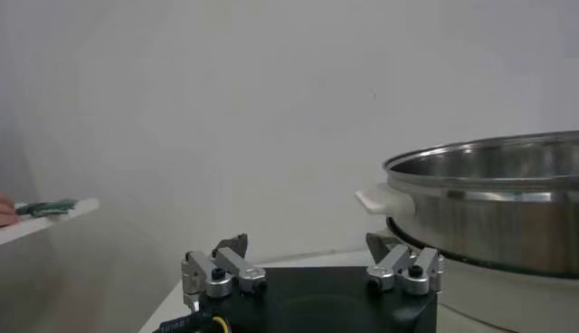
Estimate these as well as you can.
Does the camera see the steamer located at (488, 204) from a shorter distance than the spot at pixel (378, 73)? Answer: Yes.
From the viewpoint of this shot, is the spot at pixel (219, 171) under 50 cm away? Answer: No.
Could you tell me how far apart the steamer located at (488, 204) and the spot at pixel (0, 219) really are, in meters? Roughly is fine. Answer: I'd say 0.59 m.
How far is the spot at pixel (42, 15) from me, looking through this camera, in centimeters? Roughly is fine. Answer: It's 61 cm away.
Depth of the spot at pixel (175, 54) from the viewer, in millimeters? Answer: About 616 mm from the camera.
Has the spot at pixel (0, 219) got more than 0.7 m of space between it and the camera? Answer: No.
